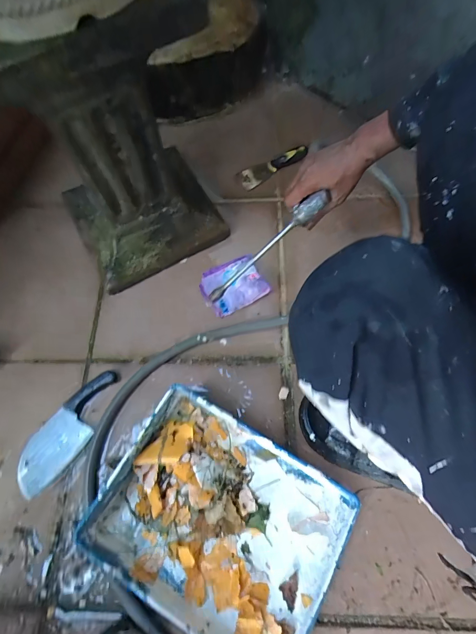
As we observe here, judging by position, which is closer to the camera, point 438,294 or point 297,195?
point 438,294

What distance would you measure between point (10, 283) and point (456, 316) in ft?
2.680

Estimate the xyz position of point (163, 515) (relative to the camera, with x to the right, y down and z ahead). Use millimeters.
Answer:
(-120, 321, 536)

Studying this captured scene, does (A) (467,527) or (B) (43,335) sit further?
(B) (43,335)

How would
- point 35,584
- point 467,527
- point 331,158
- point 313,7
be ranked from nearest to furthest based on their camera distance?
point 467,527
point 331,158
point 35,584
point 313,7

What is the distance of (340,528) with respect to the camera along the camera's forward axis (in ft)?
1.708

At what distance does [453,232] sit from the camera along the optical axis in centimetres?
36.5

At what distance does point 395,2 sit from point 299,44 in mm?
255

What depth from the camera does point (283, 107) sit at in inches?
36.16

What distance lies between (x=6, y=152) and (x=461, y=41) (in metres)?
0.982

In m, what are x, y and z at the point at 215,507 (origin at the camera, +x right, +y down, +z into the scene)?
(-0.036, 0.303, 0.526)

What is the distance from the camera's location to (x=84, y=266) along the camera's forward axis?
0.769m

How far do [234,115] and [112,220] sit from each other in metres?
0.501

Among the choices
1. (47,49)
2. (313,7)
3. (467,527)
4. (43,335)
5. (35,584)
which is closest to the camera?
(467,527)

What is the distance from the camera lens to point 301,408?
604mm

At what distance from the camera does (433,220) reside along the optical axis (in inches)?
14.80

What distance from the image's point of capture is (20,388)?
0.654 metres

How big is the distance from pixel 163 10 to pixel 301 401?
0.590 meters

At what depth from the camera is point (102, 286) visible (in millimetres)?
714

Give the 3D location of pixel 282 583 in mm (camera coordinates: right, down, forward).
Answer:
(67, 398, 494)

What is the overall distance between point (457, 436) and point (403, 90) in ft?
2.652

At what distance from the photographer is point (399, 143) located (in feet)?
1.496
